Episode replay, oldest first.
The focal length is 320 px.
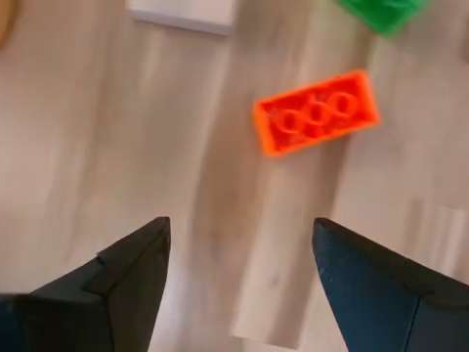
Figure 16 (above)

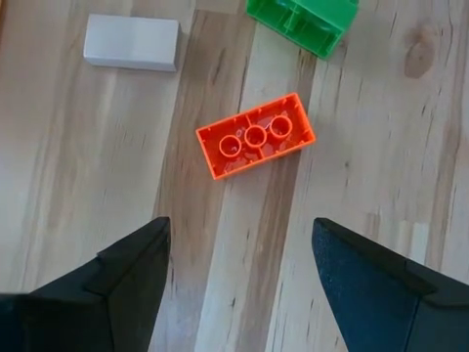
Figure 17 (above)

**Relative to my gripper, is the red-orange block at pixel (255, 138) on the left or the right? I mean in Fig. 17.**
Right.

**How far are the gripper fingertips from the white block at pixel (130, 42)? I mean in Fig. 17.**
156 mm.

